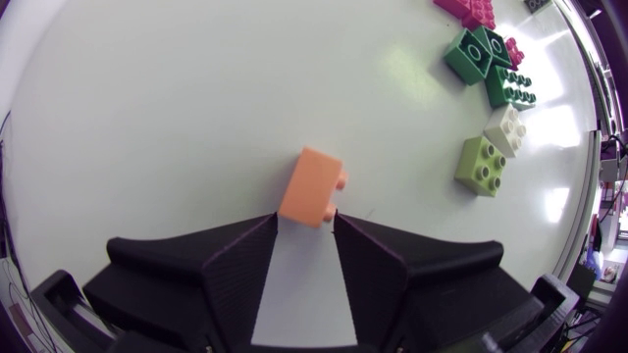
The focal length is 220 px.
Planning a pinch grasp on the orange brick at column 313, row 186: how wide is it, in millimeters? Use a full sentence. A gripper closing on the orange brick at column 313, row 186 needs an opening of about 19 mm.
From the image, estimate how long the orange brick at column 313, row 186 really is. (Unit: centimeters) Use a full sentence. End to end, the orange brick at column 313, row 186 spans about 3.1 cm.
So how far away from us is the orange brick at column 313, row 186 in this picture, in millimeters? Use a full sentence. The orange brick at column 313, row 186 has a depth from the camera of 94 mm.
